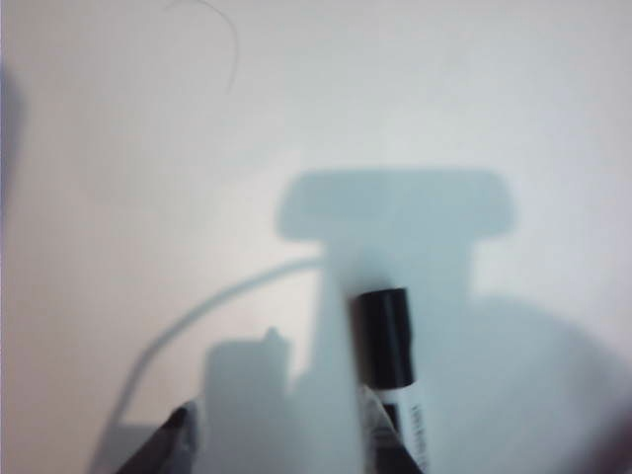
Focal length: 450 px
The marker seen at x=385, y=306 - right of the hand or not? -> yes
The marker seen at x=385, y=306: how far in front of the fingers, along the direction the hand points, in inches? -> About 2.0 inches.
